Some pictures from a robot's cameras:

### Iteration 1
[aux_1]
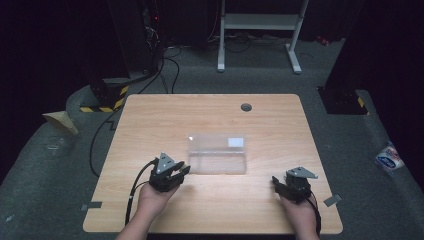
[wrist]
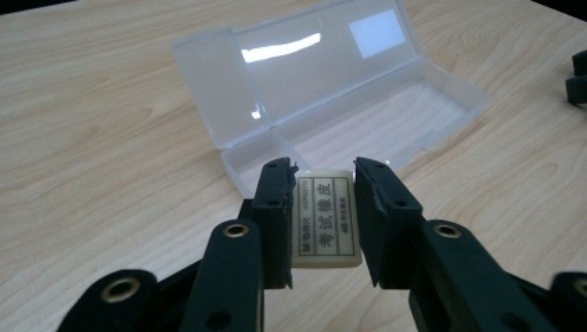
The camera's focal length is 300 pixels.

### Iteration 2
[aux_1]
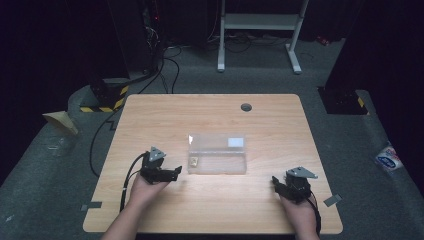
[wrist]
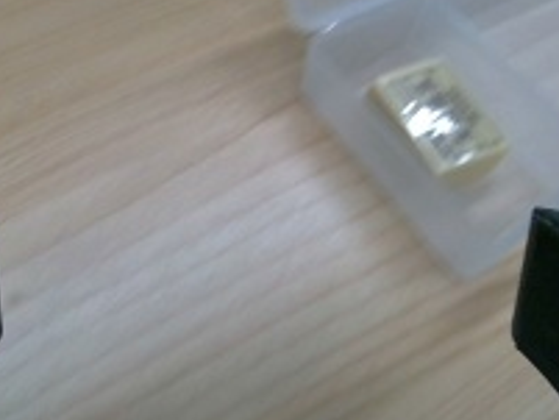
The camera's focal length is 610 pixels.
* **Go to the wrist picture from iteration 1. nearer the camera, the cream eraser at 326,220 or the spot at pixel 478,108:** The cream eraser at 326,220
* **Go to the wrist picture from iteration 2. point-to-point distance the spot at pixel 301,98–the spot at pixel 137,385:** 9.2 cm
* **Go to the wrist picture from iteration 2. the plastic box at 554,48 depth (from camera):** 20.0 cm
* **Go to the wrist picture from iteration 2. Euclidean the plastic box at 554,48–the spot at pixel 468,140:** 5.5 cm
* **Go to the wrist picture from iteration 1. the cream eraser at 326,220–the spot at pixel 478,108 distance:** 22.2 cm
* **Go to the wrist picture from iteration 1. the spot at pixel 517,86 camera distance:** 29.1 cm
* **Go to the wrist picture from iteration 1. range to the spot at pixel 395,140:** 23.9 cm
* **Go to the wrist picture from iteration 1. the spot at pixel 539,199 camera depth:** 20.9 cm
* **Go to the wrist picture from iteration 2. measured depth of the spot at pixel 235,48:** 18.1 cm
